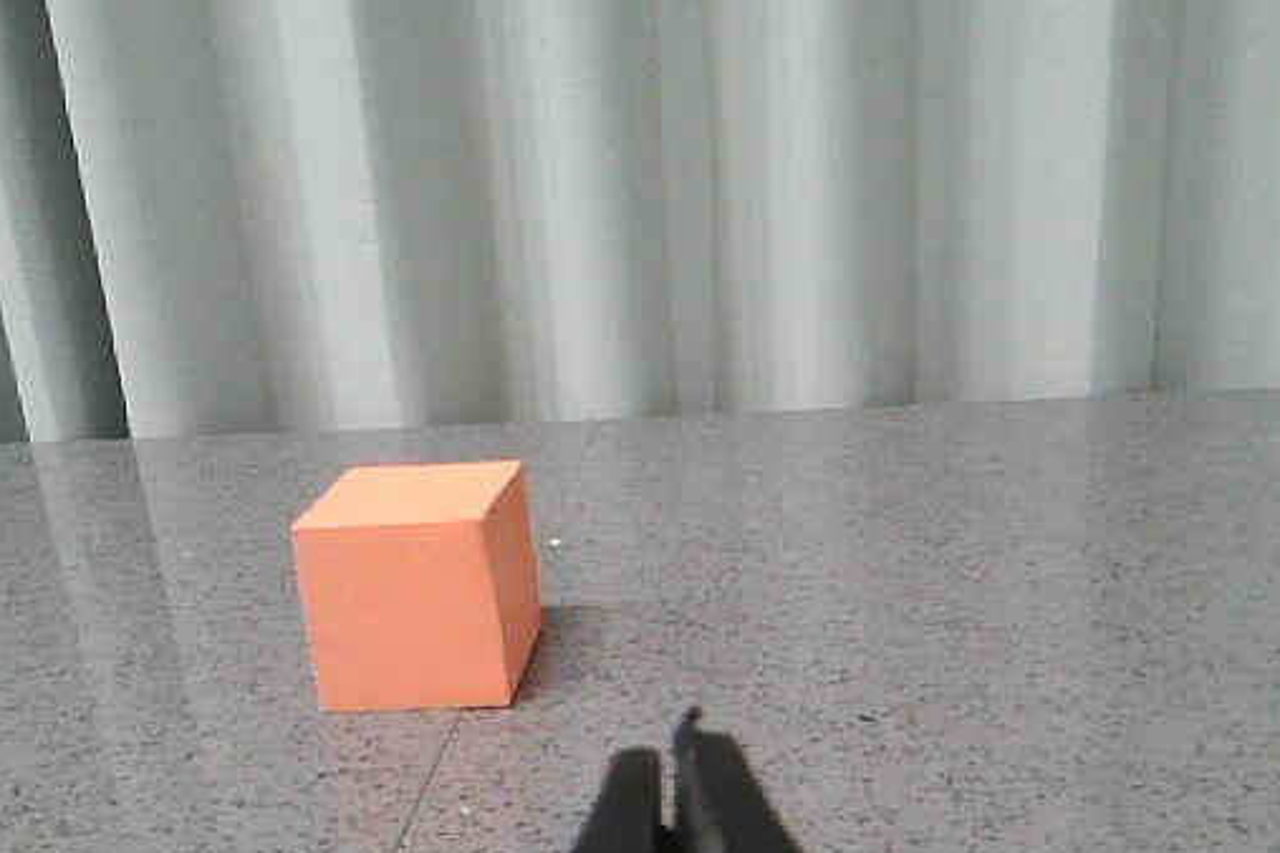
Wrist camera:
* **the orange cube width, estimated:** 81 mm.
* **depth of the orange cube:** 377 mm.
